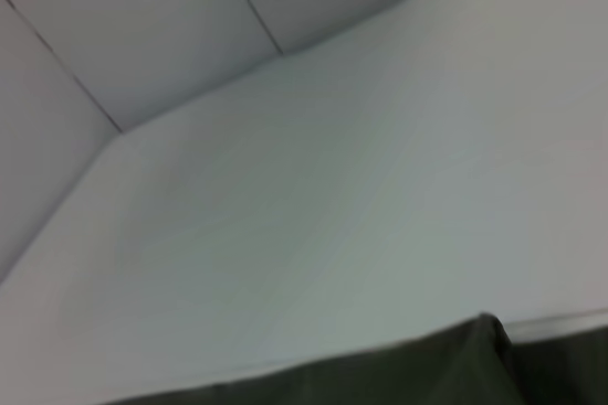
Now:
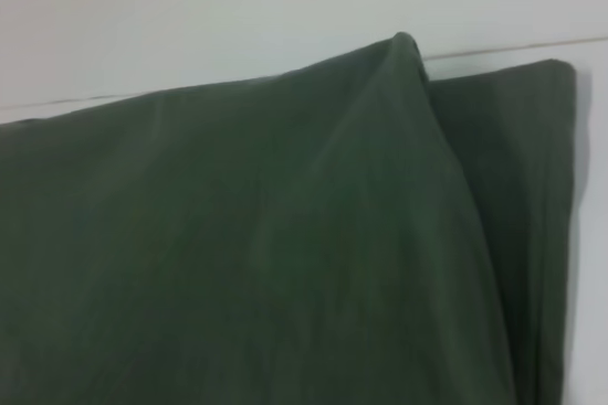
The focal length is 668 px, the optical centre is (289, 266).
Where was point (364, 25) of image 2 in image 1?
[464, 299]
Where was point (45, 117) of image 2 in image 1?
[229, 382]
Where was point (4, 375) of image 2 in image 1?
out of view
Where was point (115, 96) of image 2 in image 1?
[279, 363]
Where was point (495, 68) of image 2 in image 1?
[569, 331]
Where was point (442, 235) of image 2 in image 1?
out of view
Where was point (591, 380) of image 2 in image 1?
out of view
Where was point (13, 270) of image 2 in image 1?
out of view
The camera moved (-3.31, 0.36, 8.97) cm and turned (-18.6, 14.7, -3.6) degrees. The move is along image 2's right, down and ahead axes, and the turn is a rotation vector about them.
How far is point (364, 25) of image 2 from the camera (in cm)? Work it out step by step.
Match in image 1: (464, 299)
Lens distortion: small
With the camera's turn undone = (464, 299) rotated by (18.6, -14.7, 3.6) degrees = (295, 85)
Parallax in x = 295 - 364 = -69 px
Pixels from centre = 295 - 289 = 6 px
Depth = (focal length * move right - pixels from centre * move ahead) / parallax = (668 * (-3.31) - 6 * 8.97) / (-69) = (-2211.08 - 53.82) / (-69) = -2264.9 / (-69) = 32.8 cm
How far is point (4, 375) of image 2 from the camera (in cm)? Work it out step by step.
Match in image 1: out of view, so can't triangulate
Depth by eye ≈ 29.3 cm
